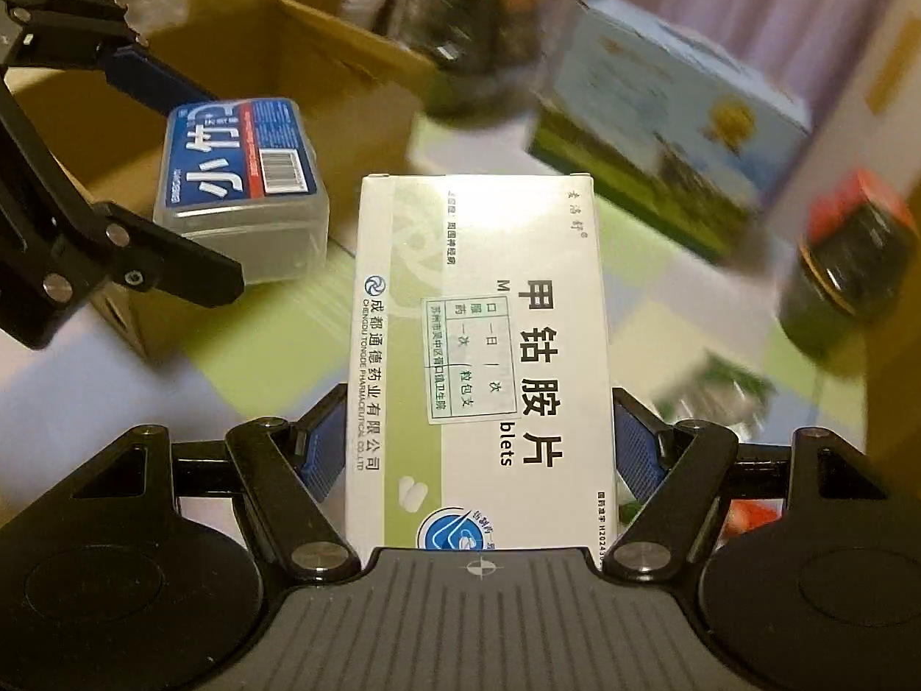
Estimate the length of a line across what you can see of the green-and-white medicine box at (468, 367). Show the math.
Real size ~ 6.0 cm
Edges: (349, 367), (608, 369)
Size in the image = sqrt((608 - 349)**2 + (369 - 367)**2) = 259 px
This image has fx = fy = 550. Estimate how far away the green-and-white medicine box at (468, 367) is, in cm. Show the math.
Distance = focal length * real size / size in the image = 550 * 6.0 / 259 = 12.7 cm
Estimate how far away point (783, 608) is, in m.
0.043
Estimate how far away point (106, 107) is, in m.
0.397
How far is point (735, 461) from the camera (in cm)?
8.2
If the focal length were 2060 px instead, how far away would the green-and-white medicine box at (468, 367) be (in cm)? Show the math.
Distance = focal length * real size / size in the image = 2060 * 6.0 / 259 = 47.7 cm
